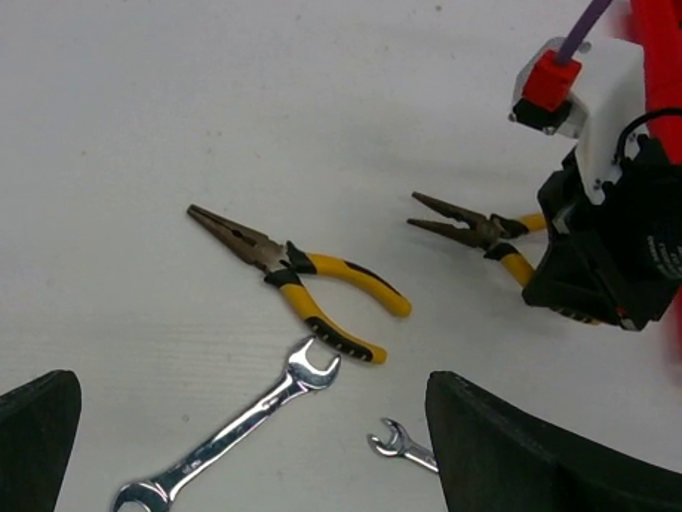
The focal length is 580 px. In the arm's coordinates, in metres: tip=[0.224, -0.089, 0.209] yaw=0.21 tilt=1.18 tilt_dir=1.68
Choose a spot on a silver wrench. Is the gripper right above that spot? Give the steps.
Silver wrench: at (156, 493)
Where the gripper would land: (185, 445)
Error right in the image ≈ -0.016 m
Error up in the image ≈ -0.028 m
Image right, in the arm's axes = (cos(yaw), sin(yaw)) = (cos(0.21), sin(0.21)) = (0.978, 0.208)
Image up, in the arm's axes = (-sin(yaw), cos(yaw)) = (-0.208, 0.978)
Move = error right × image right + error up × image up = -0.016 × (0.978, 0.208) + (-0.028) × (-0.208, 0.978) = (-0.010, -0.031) m
New position = tip + move = (0.224, -0.089) + (-0.010, -0.031) = (0.214, -0.120) m
Distance to move = √((-0.010)² + (-0.031)²) = 0.033 m
Lined up (within 0.02 m)? 0.033 ≥ 0.02, so no
